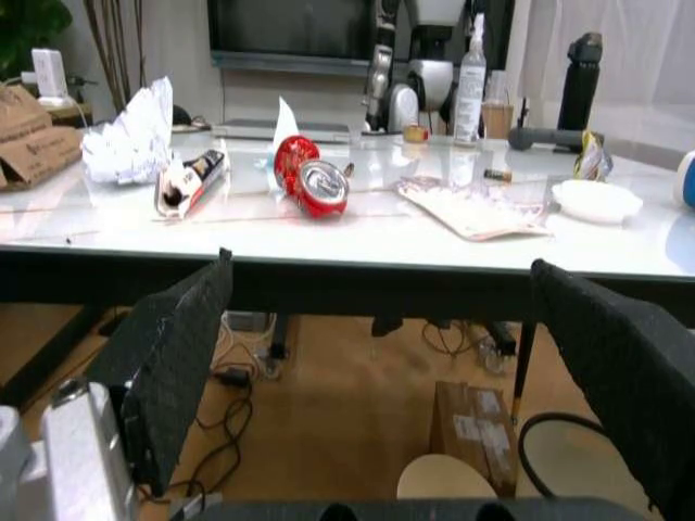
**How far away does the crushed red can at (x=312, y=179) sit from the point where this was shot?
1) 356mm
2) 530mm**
1

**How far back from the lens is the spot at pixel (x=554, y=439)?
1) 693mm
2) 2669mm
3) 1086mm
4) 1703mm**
1

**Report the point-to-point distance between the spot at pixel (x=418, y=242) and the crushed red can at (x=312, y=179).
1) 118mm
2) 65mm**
1

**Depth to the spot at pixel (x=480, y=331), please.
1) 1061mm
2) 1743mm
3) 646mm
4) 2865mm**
2

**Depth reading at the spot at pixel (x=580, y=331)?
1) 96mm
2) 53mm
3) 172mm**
1

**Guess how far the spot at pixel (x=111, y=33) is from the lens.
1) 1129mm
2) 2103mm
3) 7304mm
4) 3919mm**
2

